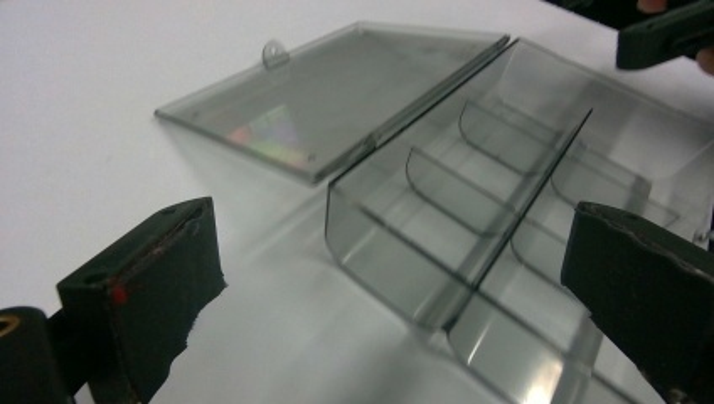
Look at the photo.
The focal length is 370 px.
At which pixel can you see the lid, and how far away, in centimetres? (337, 93), 24.5 cm
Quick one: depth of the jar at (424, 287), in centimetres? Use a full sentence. This image doesn't seem to have a jar in it.
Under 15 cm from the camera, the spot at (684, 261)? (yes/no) yes
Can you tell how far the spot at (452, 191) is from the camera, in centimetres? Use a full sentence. The range from the camera to the spot at (452, 191) is 19.9 cm.
